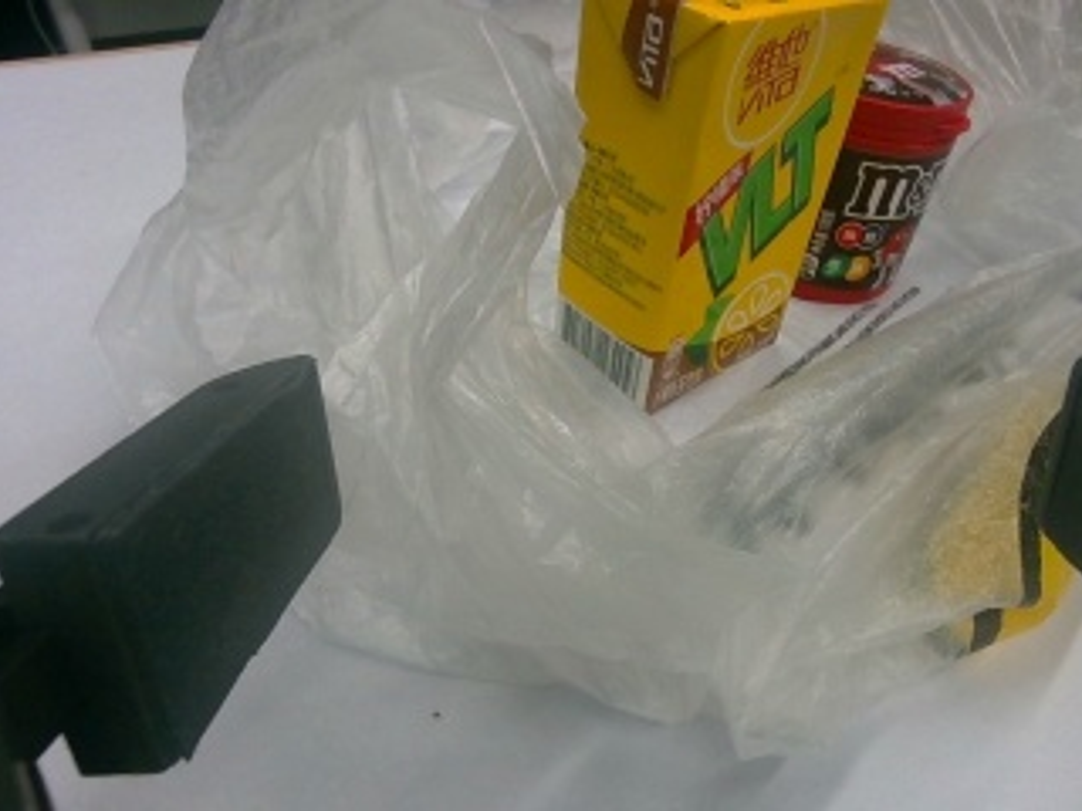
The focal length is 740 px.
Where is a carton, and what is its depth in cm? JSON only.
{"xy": [701, 187], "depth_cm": 16.8}
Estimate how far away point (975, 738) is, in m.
0.16
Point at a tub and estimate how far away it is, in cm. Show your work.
Position in the image: (884, 167)
Endpoints: (850, 303), (930, 59)
Apparent span = √((930 - 850)² + (303 - 59)²) = 257 px
True span ≈ 8.4 cm
Distance from the camera = focal length × true span / apparent span = 740 × 8.4 / 257 = 24.2 cm
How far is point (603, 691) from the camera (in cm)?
14.7
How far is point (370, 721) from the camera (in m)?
0.14
